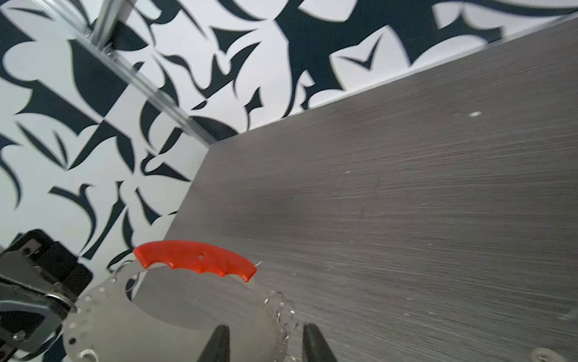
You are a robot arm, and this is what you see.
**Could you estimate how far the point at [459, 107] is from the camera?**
Approx. 0.351 metres

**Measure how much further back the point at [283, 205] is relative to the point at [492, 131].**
Approx. 0.159 metres

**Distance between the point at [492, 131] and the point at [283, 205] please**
Approx. 0.301 metres

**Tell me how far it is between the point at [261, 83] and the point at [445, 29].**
Approx. 0.363 metres

